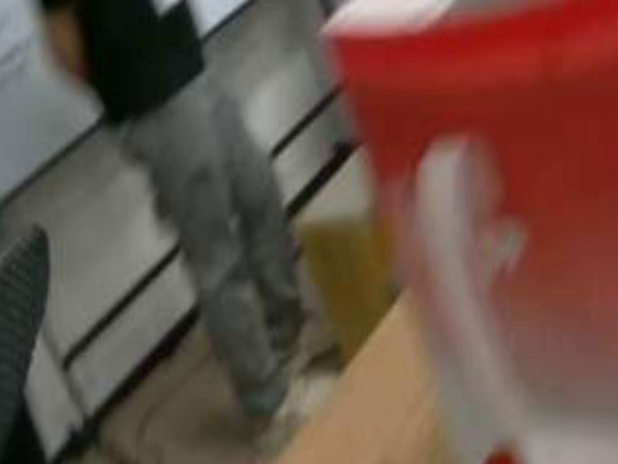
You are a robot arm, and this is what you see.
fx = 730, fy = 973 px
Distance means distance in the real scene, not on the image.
The vector from the spot at pixel (45, 209) to the spot at pixel (61, 316) has a length of 0.29 m.
Along the camera's viewing axis, the spot at pixel (243, 358) is 2.04 m out.
Comparing how far the spot at pixel (277, 60) and the spot at pixel (171, 448) are from the camera, the farther is the spot at pixel (277, 60).
The real-world distance between the spot at pixel (277, 60) and the spot at pixel (21, 148) is approximately 1.15 m.
